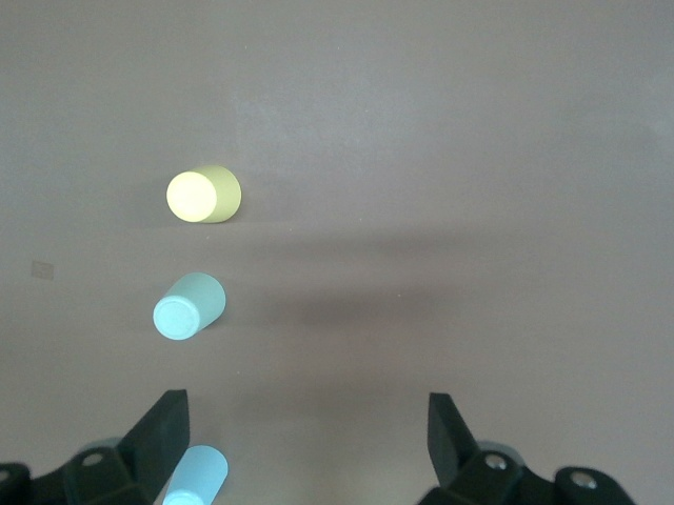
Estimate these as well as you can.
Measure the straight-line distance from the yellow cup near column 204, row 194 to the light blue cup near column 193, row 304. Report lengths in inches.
5.2 in
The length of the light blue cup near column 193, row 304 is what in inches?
3.9 in
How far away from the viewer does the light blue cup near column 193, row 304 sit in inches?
19.0 in
